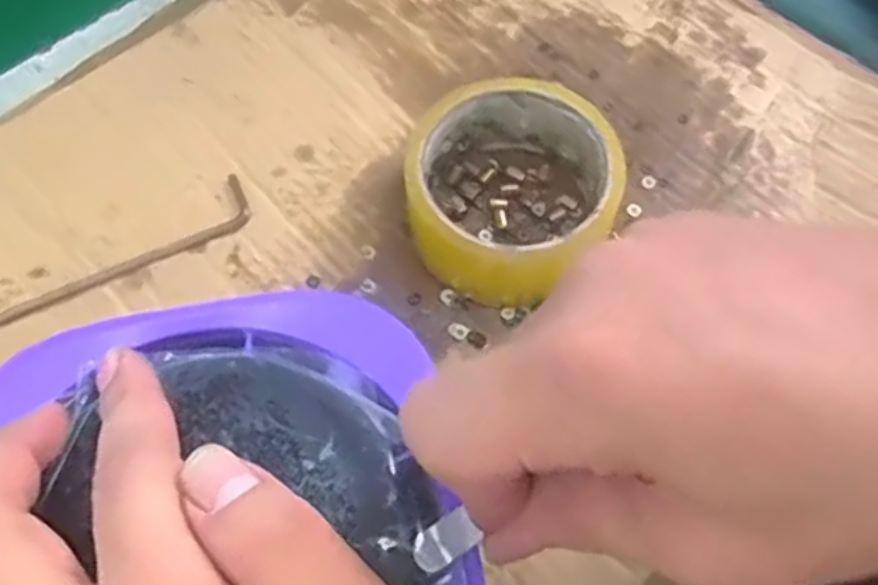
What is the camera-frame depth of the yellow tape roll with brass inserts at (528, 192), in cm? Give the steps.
Edges: (515, 77), (515, 308)
True size across the view: about 10.1 cm
Apparent size = 308 - 77 = 231 px
Focal length: about 810 px
Depth = focal length * true size / apparent size = 810 * 10.1 / 231 = 35.4 cm
